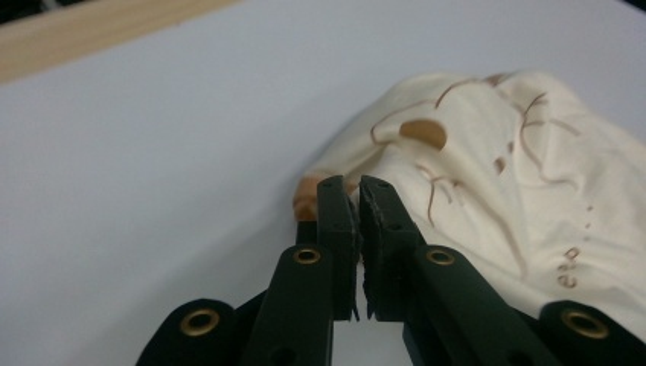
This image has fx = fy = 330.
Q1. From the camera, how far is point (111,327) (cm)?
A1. 14.6 cm

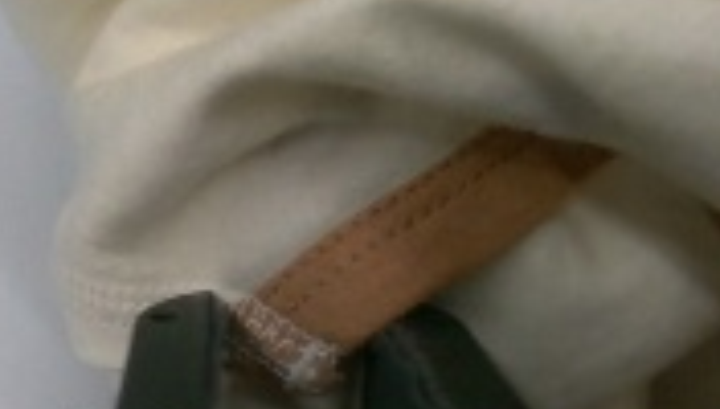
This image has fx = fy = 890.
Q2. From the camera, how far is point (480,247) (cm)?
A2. 9.3 cm

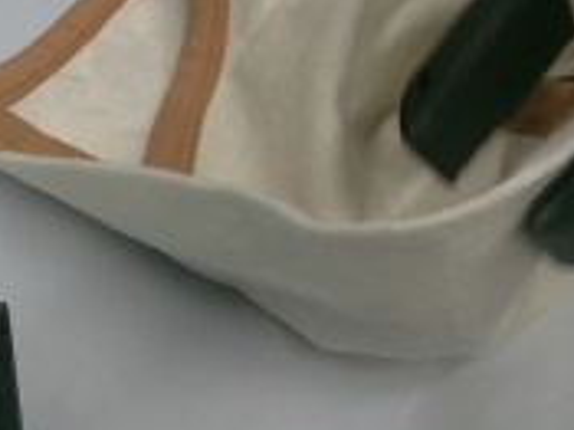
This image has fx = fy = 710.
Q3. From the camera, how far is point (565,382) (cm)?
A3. 16.1 cm

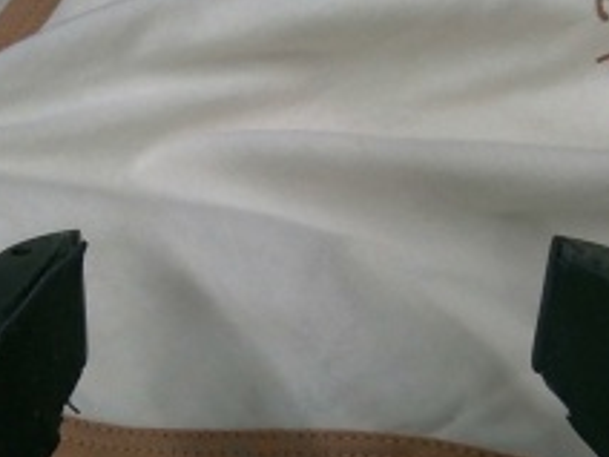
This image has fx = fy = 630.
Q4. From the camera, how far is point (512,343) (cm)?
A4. 12.6 cm

